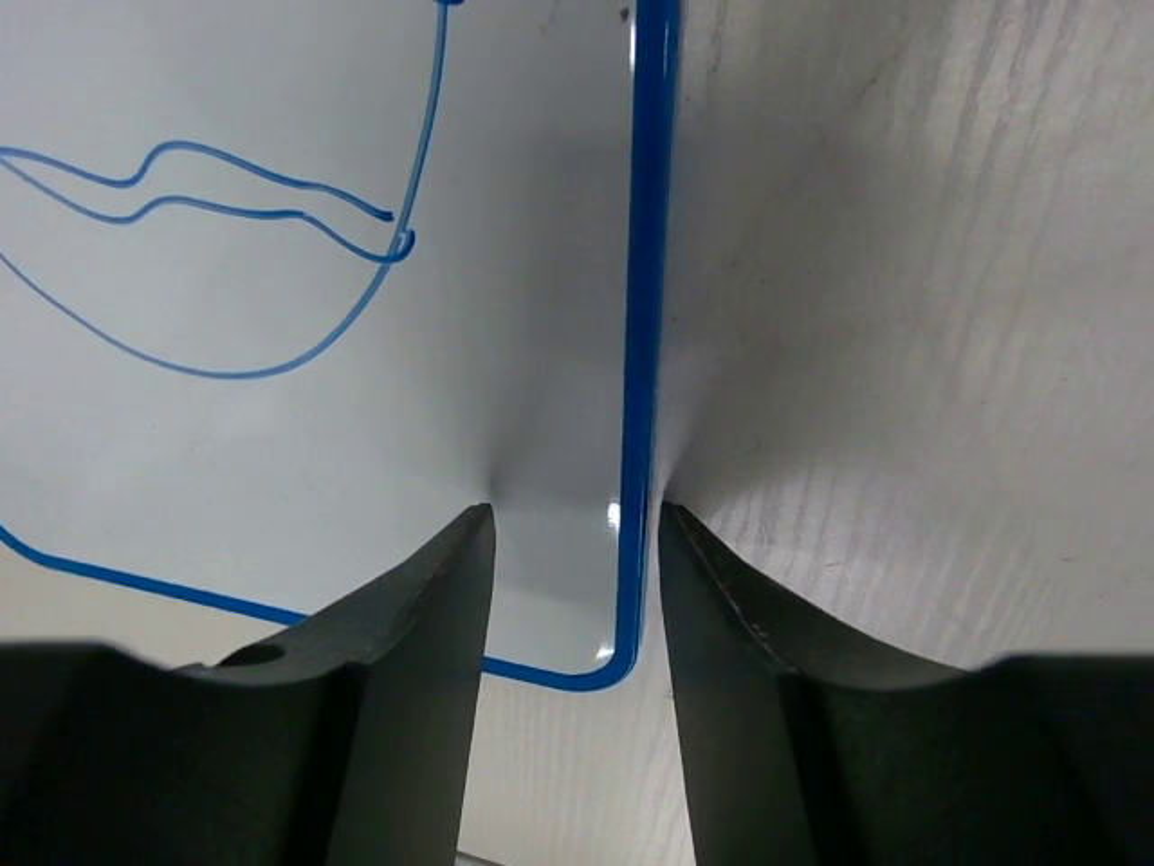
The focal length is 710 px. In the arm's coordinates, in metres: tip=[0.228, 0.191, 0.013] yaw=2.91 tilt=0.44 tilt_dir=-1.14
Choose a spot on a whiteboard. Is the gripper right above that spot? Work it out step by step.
Whiteboard: pixel (314, 239)
Where the gripper would land: (580, 509)
Gap right in the picture ≈ -0.052 m
Gap up in the picture ≈ 0.056 m
Picture right, in the arm's axes = (cos(yaw), sin(yaw)) = (cos(2.91), sin(2.91)) = (-0.973, 0.230)
Picture up, in the arm's axes = (-sin(yaw), cos(yaw)) = (-0.230, -0.973)
Move = gap right × picture right + gap up × picture up = -0.052 × (-0.973, 0.230) + 0.056 × (-0.230, -0.973) = (0.038, -0.066) m
Goal = tip + move = (0.228, 0.191) + (0.038, -0.066) = (0.266, 0.125) m
Distance to move = √(0.038² + (-0.066)²) = 0.076 m
Lined up (within 0.02 m)? 0.076 ≥ 0.02, so no
